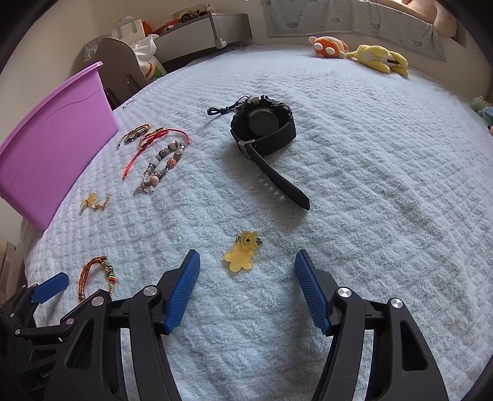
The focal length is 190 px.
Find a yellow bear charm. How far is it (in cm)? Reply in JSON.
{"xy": [242, 253], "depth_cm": 12.7}
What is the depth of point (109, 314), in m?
0.06
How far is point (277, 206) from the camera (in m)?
0.14
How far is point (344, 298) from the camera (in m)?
0.07
